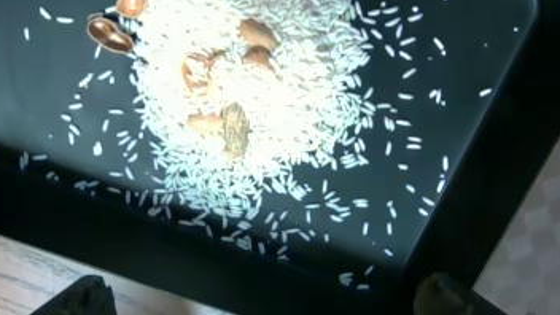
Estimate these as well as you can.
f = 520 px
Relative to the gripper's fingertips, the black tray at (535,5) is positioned 12.2 centimetres to the right, 1.7 centimetres up and 15.6 centimetres forward.
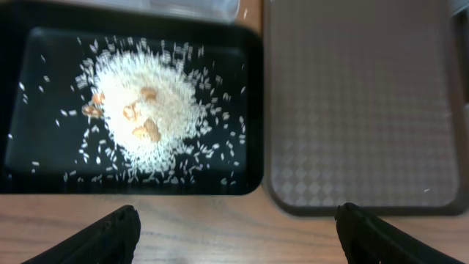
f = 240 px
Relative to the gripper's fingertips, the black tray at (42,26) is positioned 21.2 centimetres to the left, 6.3 centimetres up and 21.2 centimetres forward.
